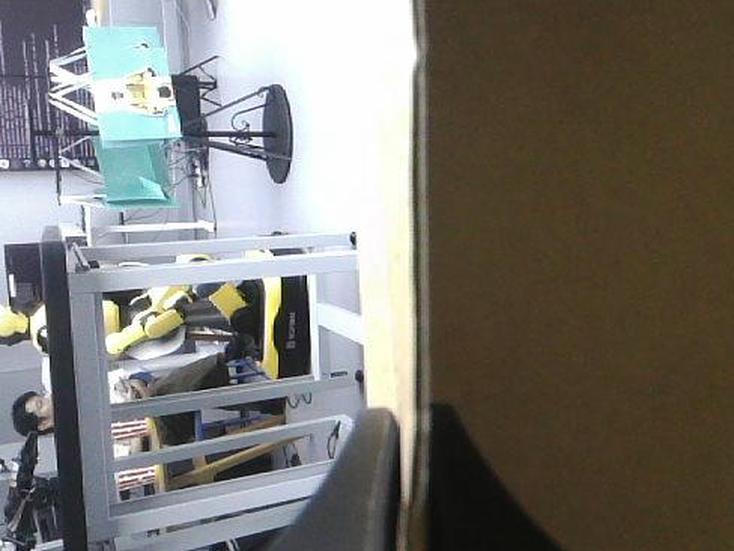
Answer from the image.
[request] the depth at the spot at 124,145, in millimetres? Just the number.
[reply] 3208
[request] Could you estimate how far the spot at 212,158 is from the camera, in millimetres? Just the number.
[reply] 4290
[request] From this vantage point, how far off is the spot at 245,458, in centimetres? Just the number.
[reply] 265.4
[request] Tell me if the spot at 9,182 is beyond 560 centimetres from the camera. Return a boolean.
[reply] false
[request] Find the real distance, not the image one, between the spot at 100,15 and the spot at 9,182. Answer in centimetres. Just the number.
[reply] 115.5
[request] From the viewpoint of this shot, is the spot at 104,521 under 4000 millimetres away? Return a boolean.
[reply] true
